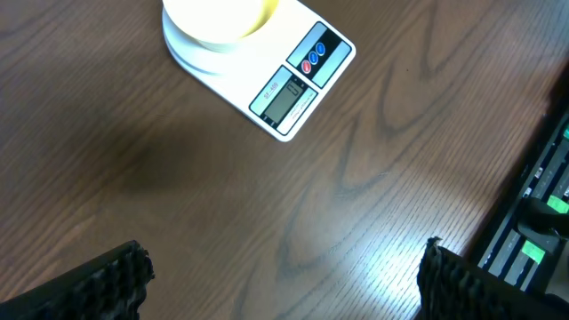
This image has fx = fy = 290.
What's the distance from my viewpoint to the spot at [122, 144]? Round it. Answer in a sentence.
From where the picture was taken, the spot at [122, 144] is about 34 cm away.
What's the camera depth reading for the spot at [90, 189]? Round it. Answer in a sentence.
The z-distance from the camera to the spot at [90, 189] is 34 cm.
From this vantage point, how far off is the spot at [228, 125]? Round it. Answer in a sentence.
The estimated depth of the spot at [228, 125] from the camera is 35 cm.
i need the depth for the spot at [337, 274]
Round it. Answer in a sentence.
The spot at [337, 274] has a depth from the camera of 33 cm.
